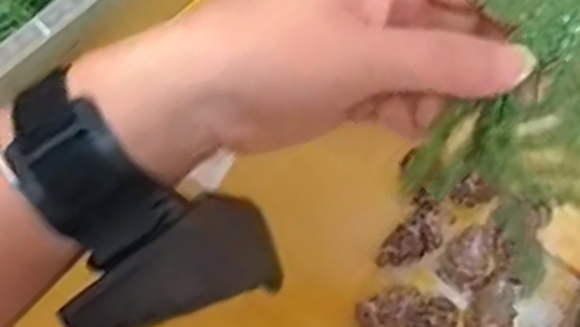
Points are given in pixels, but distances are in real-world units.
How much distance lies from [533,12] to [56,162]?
0.156 meters

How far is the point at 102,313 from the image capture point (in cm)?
30.1

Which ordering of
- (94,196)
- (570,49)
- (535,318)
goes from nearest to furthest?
(570,49), (94,196), (535,318)

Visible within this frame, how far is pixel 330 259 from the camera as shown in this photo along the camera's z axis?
44.3 cm

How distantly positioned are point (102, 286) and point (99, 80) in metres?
0.072

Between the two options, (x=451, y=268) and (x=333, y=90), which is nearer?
(x=333, y=90)

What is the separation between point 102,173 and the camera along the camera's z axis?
11.18 inches

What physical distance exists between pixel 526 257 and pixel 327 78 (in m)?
0.208

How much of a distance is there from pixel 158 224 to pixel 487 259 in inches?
8.00

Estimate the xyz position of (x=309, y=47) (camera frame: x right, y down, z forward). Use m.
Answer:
(0.006, -0.035, 0.265)

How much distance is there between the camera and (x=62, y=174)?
28.0 centimetres

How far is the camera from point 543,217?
446 millimetres

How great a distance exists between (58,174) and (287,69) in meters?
0.081

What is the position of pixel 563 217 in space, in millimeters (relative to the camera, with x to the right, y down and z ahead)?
(142, 28, 451)

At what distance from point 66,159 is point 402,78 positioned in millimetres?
108

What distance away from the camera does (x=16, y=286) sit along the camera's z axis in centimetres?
32.5

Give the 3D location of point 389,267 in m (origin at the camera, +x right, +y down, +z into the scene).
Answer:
(0.050, 0.053, 0.442)

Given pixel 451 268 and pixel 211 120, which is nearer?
pixel 211 120

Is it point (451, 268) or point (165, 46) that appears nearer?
point (165, 46)

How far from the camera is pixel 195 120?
281mm

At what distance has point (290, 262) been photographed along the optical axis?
0.439m

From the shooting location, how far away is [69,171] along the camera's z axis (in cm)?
28.0

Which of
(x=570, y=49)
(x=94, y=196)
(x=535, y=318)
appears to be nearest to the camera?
(x=570, y=49)
